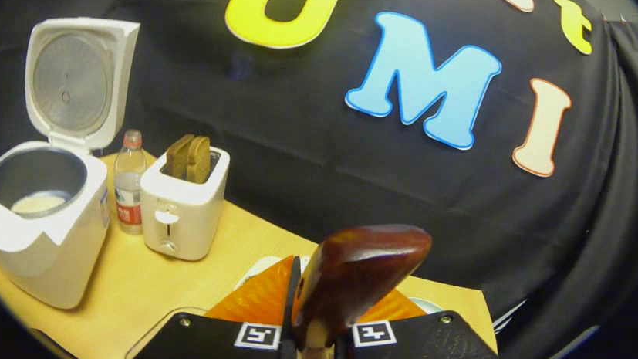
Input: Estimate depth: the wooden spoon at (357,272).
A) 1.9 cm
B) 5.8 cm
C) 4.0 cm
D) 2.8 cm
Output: B)
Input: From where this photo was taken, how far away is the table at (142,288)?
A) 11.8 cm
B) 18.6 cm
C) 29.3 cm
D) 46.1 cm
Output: C)
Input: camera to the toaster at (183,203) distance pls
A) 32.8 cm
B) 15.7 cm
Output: A)
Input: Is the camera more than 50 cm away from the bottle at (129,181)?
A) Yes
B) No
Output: B)
